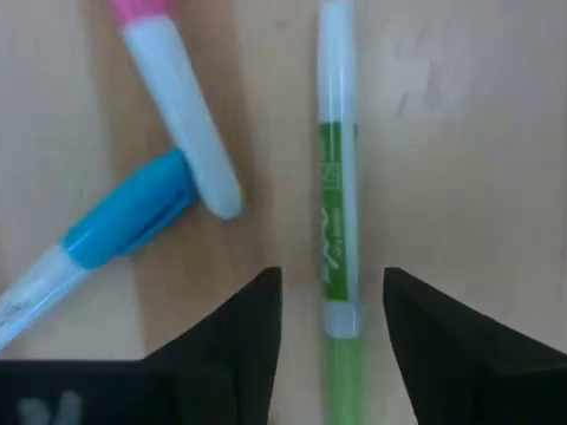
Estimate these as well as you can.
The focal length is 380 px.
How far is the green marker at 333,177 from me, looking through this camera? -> 104mm.
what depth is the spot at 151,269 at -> 116mm.
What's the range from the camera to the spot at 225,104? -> 107mm.
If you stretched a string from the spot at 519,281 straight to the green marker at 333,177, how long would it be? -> 71mm.
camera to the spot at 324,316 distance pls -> 116mm.
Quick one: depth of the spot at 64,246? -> 103mm.
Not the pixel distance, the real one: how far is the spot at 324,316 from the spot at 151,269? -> 54mm.
